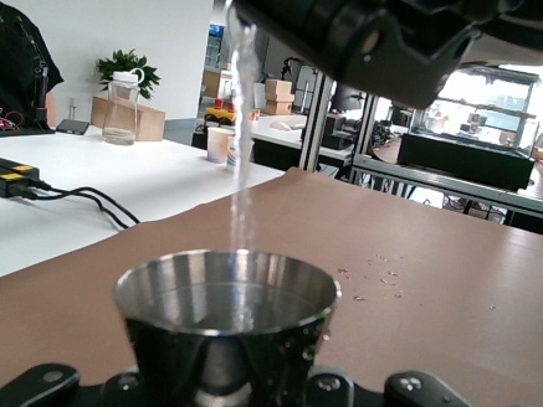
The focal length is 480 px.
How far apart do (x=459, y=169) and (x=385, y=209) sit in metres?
0.834

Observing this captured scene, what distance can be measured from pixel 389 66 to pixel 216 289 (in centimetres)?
9.7

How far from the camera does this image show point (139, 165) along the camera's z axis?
3.747ft

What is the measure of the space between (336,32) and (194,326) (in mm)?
102

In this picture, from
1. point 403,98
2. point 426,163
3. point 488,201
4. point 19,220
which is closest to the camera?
point 403,98

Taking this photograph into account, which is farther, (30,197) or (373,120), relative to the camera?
(373,120)

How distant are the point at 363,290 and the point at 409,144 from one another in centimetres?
131.4

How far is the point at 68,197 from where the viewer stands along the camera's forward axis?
0.831m

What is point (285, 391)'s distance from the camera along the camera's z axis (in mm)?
107

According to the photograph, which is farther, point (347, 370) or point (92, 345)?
point (347, 370)

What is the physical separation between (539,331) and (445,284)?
144 millimetres

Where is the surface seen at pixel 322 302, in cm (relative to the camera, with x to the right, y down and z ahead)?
(1.3, 2.5, 12.6)

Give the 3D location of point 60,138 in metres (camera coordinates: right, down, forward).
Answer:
(-0.557, -0.173, 1.266)

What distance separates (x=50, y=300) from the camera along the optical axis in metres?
0.495

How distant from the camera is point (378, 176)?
187.5cm

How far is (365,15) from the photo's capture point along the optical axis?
152 mm

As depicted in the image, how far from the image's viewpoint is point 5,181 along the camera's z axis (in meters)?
0.778

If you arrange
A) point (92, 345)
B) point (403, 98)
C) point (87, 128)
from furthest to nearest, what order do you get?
1. point (87, 128)
2. point (92, 345)
3. point (403, 98)

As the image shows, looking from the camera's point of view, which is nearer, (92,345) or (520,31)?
(520,31)

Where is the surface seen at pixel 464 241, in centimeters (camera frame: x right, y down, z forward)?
(39.5, 7.7, 98.3)

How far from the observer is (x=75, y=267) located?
0.575 metres

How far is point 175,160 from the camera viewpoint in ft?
4.118

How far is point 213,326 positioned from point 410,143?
6.001 feet
